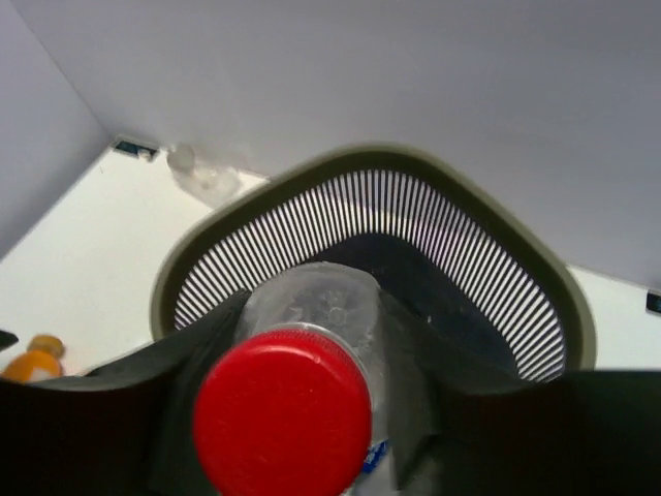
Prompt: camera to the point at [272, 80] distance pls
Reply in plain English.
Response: 55.2 cm or so.

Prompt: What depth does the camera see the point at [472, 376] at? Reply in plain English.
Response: I'd estimate 7.3 cm.

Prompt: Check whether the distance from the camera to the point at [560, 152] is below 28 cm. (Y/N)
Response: N

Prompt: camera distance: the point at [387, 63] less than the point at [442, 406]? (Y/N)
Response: N

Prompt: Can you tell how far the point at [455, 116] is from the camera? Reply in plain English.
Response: That's 47.4 cm.

